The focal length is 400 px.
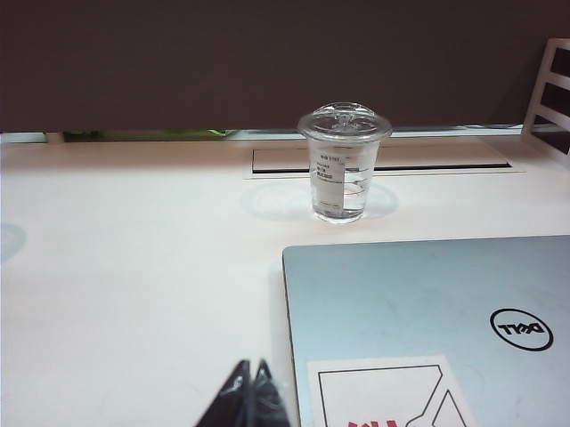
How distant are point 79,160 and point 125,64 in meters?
0.157

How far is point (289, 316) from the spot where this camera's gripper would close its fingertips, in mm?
202

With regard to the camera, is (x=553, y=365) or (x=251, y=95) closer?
(x=553, y=365)

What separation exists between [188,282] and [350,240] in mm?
166

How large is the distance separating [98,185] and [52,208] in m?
0.067

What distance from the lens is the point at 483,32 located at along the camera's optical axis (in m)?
0.600

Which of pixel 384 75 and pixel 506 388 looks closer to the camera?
pixel 506 388

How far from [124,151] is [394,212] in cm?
42.0

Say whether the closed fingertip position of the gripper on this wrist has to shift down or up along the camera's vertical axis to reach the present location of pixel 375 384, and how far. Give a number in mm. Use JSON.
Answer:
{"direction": "down", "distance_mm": 64}

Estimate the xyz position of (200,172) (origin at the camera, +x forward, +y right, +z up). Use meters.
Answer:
(0.562, -0.128, 0.059)

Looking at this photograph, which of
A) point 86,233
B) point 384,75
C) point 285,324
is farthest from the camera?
point 384,75

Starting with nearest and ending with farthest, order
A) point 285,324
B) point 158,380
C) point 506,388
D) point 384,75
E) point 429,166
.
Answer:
point 506,388 < point 158,380 < point 285,324 < point 429,166 < point 384,75

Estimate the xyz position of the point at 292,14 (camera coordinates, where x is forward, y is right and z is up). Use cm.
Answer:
(57.4, 0.0, 28.3)

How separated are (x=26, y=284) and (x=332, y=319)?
0.878 feet

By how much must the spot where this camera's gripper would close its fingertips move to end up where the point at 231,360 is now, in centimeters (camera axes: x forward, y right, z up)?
(18.8, -3.4, -6.4)

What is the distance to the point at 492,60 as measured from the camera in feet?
2.041

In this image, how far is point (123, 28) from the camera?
1.880 ft

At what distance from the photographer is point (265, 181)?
53.8 cm

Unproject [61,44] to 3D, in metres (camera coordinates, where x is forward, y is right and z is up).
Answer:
(0.581, -0.331, 0.245)

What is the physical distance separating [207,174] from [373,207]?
232 mm

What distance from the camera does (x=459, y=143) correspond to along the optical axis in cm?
66.7

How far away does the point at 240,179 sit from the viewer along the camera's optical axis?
545mm

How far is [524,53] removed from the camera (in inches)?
24.34

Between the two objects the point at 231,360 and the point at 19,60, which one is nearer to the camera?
the point at 231,360

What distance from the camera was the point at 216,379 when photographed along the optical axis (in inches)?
10.60

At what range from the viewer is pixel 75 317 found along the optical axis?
0.318m

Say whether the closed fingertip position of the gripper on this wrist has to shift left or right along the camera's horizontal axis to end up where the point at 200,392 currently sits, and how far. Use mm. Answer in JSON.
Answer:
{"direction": "left", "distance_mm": 50}
